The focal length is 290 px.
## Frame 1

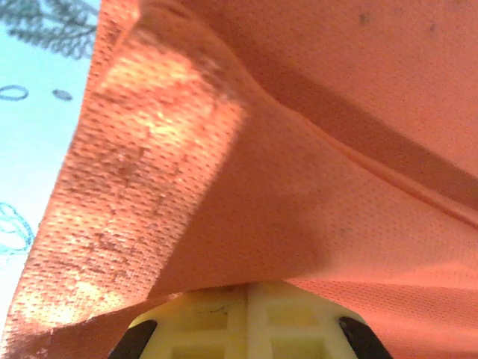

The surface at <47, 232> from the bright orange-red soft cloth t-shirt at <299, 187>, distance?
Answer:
The distance separating the surface at <47, 232> and the bright orange-red soft cloth t-shirt at <299, 187> is roughly 61 mm.
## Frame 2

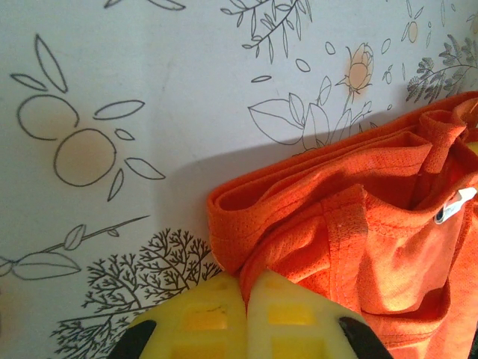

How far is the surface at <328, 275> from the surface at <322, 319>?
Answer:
The segment joining the surface at <328, 275> and the surface at <322, 319> has a length of 37 mm.
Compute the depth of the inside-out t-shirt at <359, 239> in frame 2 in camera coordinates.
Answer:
The camera is separated from the inside-out t-shirt at <359, 239> in frame 2 by 94 mm.
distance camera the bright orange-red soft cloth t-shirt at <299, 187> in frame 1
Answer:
Looking through the camera, the bright orange-red soft cloth t-shirt at <299, 187> in frame 1 is about 71 mm away.
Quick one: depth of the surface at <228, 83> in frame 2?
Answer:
The surface at <228, 83> in frame 2 has a depth from the camera of 80 mm.
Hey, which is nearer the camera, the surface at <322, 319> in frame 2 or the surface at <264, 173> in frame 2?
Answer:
For the surface at <322, 319> in frame 2 versus the surface at <264, 173> in frame 2, closer to the camera is the surface at <322, 319> in frame 2.
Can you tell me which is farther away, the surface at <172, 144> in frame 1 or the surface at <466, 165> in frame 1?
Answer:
Between the surface at <172, 144> in frame 1 and the surface at <466, 165> in frame 1, the more distant from the lens is the surface at <466, 165> in frame 1.
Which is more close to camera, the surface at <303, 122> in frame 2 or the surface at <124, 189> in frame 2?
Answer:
The surface at <303, 122> in frame 2 and the surface at <124, 189> in frame 2 differ in depth, and the closer of them is the surface at <124, 189> in frame 2.
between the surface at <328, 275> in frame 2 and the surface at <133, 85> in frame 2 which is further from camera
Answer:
Comparing how far the surface at <328, 275> in frame 2 and the surface at <133, 85> in frame 2 are from the camera, the farther is the surface at <328, 275> in frame 2.
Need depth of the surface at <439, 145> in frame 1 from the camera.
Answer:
Along the camera's viewing axis, the surface at <439, 145> in frame 1 is 84 mm out.
